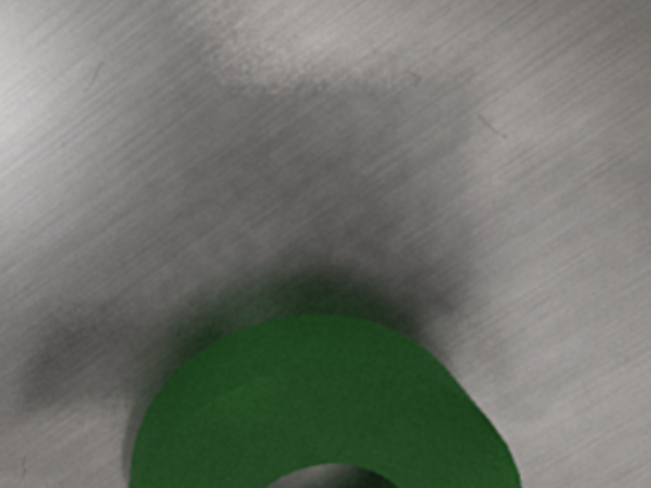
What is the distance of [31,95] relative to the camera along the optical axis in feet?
0.336

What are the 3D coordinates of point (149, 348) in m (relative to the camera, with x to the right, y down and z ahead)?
(-0.032, 0.019, 0.120)

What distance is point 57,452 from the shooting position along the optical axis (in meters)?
0.122

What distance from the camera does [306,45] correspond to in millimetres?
110

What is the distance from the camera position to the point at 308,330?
4.65 inches

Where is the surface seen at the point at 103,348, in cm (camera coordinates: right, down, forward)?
(-4.0, 1.9, 11.8)

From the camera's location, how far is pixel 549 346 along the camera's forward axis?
138 millimetres

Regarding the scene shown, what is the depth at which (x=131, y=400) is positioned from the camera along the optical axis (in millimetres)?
122

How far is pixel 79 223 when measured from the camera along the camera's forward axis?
0.110 m

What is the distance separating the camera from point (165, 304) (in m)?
0.118

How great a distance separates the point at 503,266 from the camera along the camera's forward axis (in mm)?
130

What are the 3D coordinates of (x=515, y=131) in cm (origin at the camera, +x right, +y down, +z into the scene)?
(3.1, -1.9, 12.3)
